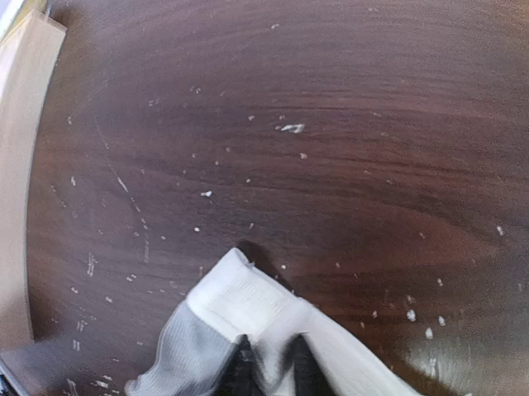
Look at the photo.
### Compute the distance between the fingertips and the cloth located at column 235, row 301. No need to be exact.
approx. 3 centimetres

